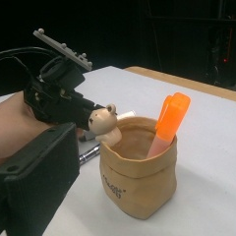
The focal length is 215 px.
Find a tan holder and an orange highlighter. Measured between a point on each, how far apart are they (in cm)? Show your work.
Tan holder: pixel (138, 174), depth ≈ 18.0 cm
Orange highlighter: pixel (167, 122), depth ≈ 17.7 cm
Offset across the image ≈ 5.0 cm
Depth offset = 18.0 - 17.7 = 0.3 cm
Straight-line distance = sqrt(offset across the image^2 + depth offset^2) = sqrt(5.0^2 + 0.3^2) = 5.0 cm
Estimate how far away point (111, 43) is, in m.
1.337
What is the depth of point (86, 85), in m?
0.551
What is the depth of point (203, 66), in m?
1.639
